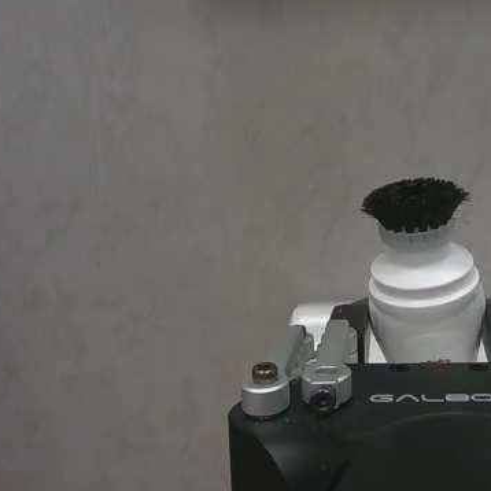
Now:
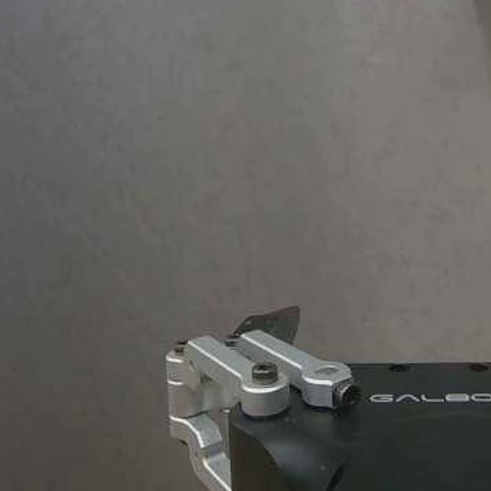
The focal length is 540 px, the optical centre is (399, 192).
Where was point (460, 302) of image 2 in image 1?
[158, 364]
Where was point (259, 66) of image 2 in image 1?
out of view
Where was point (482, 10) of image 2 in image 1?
out of view
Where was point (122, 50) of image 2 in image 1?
out of view
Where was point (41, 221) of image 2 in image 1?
out of view
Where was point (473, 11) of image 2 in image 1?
out of view
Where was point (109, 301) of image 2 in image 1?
out of view
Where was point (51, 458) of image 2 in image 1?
out of view
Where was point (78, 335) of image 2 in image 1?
out of view
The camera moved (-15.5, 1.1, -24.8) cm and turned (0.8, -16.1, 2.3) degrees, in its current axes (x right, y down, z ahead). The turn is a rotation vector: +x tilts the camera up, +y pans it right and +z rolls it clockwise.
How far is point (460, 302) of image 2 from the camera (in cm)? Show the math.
In image 1: (158, 364)
Lens distortion: small
Corrected for the turn = (158, 364) rotated by (-0.8, 16.1, -2.3) degrees = (329, 365)
Shift in x = 329 - 460 = -131 px
Pixels from centre = 329 - 399 = -70 px
Depth = (focal length · move right - pixels from centre · move ahead) / shift = (540 · (-15.5) - (-70) · (-24.8)) / (-131) = (-8370 - 1736) / (-131) = -10106 / (-131) = 77.1 cm
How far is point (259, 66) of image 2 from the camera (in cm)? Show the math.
In image 1: out of view, so can't triangulate
Depth by eye ≈ 76.8 cm
